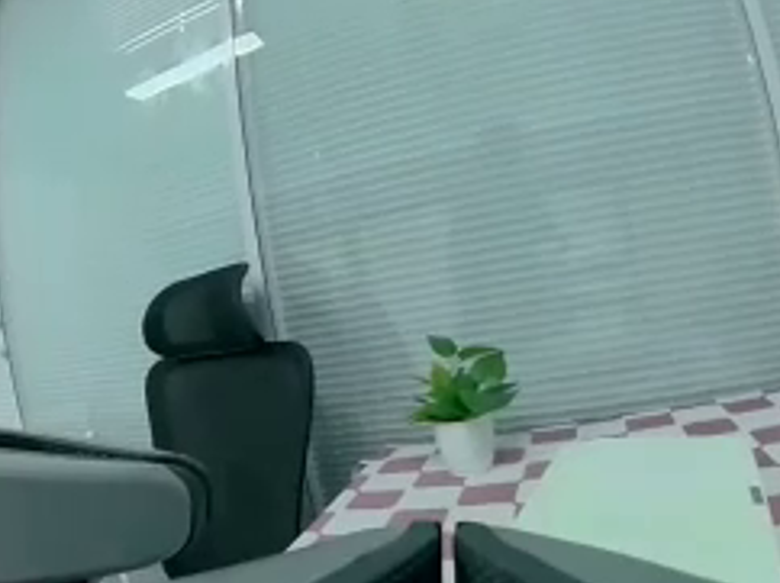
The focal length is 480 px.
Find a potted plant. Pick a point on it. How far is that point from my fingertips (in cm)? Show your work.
Where the fingertips would meet: at (416, 513), depth ≈ 10.7 cm
Potted plant: at (472, 384), depth ≈ 76.3 cm
Ahead = object depth - fingertip depth = 76.3 - 10.7 = 65.6 cm
Right of the fingertips ≈ 4.8 cm
Down from the fingertips ≈ 10.6 cm
Distance = √(ahead² + right² + down²) = √(65.6² + 4.8² + 10.6²) = 66.6 cm
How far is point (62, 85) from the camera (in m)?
1.147
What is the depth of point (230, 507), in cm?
89.3
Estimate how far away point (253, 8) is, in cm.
101.4
